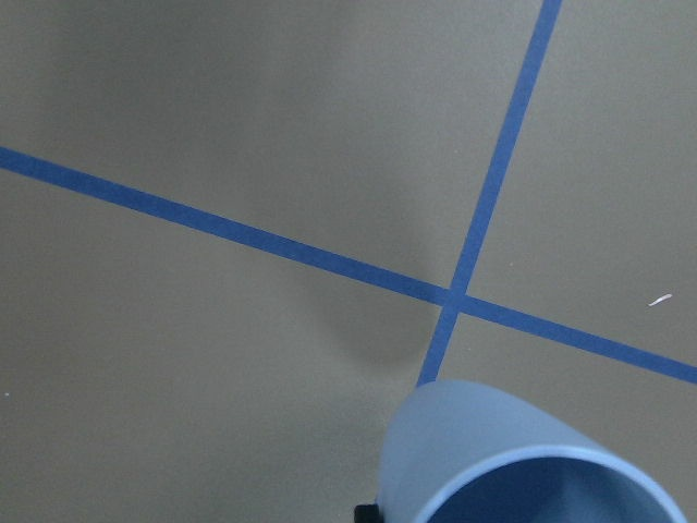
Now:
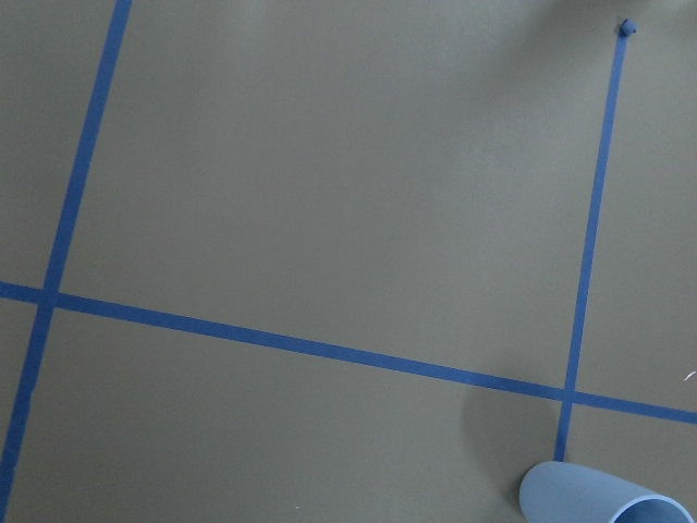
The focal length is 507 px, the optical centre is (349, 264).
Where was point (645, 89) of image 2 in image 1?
out of view
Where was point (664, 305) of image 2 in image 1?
[639, 187]
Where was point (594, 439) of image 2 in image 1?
[485, 368]
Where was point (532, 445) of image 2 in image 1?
[384, 361]
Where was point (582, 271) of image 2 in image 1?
[507, 114]
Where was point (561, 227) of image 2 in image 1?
[483, 36]
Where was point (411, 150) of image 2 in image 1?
out of view
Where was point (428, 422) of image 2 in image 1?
[223, 305]
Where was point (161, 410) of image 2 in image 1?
out of view
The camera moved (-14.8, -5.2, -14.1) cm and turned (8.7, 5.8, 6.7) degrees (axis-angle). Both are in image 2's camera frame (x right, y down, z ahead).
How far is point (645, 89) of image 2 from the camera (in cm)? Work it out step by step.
Match in image 1: out of view, so can't triangulate
Estimated depth ~ 45.5 cm
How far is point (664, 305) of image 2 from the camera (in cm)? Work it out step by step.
Match in image 1: (639, 187)
Lens distortion: small
With the camera's turn undone = (639, 187) rotated by (-8.7, -5.8, -6.7) degrees = (565, 238)
Disparity in x = 565 - 664 = -99 px
Pixels from centre = 565 - 349 = 216 px
Depth = (focal length * move right - pixels from centre * move ahead) / disparity = (507 * (-14.8) - 216 * (-14.1)) / (-99) = (-7503.6 - (-3045.6)) / (-99) = -4458 / (-99) = 45.0 cm
